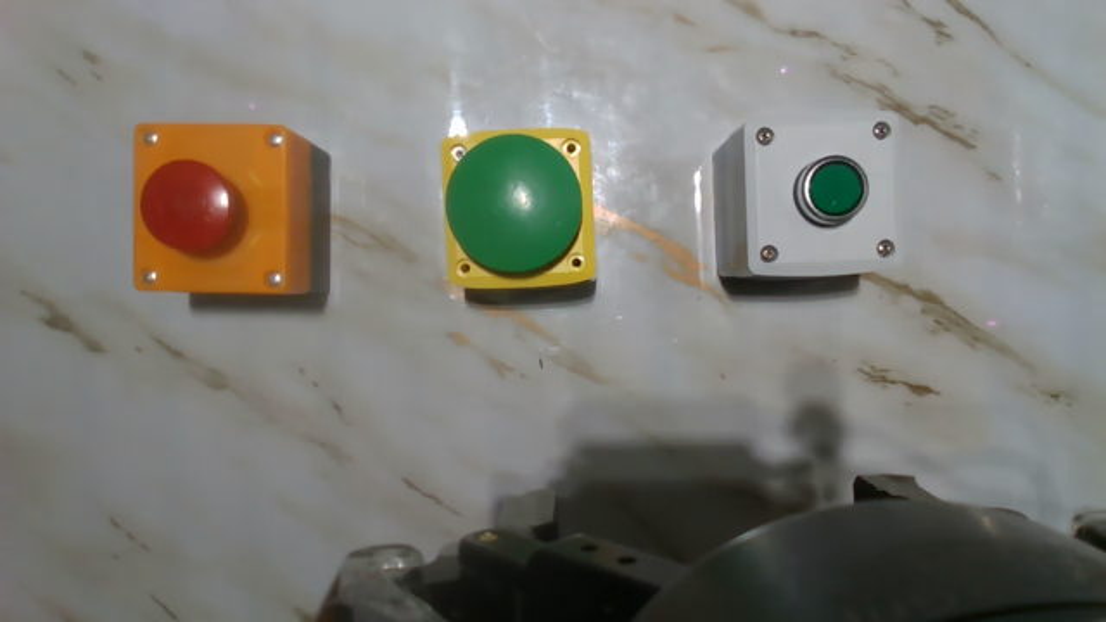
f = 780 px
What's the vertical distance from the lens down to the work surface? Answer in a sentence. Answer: It's 17 inches up.
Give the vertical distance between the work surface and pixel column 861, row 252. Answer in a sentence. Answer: Its height is 3 inches.
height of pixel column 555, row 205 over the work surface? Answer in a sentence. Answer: It's 3 inches up.
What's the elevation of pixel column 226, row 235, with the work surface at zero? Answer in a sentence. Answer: It's 3 inches up.
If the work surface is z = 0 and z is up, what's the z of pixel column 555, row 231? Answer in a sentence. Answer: It's 3 inches up.
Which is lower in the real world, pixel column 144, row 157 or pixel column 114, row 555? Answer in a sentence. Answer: It's pixel column 114, row 555.
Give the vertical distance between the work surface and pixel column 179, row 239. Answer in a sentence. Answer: Its height is 3 inches.
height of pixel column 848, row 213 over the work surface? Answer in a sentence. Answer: It's 3 inches up.
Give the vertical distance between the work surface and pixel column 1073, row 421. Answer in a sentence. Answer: Its height is 0 inches.
